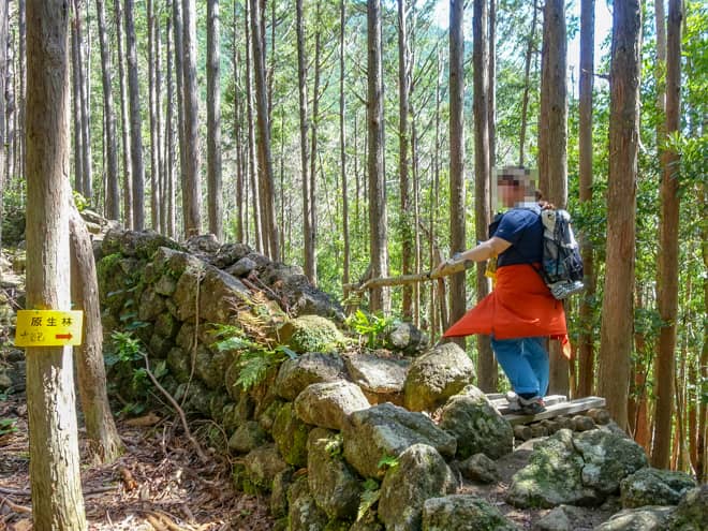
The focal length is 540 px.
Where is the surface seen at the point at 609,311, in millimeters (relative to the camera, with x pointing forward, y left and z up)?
(5250, -2504, -451)

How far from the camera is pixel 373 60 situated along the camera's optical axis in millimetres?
8312

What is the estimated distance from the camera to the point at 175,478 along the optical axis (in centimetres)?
446

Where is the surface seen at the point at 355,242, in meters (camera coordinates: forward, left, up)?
(29.44, -0.09, 1.24)

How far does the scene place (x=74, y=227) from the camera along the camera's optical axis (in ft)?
14.8

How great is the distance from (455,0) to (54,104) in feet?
21.7

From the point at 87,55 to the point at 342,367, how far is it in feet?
71.7

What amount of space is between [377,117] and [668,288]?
5141 mm

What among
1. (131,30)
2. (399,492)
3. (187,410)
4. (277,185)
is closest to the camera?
(399,492)

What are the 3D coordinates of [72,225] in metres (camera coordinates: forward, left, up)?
(4.50, 2.36, 0.33)

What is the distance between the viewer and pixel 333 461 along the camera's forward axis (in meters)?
3.22

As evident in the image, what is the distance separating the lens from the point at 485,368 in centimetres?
855

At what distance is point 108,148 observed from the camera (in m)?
15.5

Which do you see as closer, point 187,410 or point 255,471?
point 255,471

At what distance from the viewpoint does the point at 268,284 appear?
5.88m

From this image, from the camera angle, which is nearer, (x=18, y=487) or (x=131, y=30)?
(x=18, y=487)

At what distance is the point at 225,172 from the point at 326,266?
71.3 ft

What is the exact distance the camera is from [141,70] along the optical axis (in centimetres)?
3225

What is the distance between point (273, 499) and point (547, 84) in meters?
7.22

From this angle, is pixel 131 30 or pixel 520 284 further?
pixel 131 30

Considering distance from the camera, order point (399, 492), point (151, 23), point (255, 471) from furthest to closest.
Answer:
point (151, 23), point (255, 471), point (399, 492)

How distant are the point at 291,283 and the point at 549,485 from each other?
3.54m

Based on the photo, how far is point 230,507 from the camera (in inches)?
163
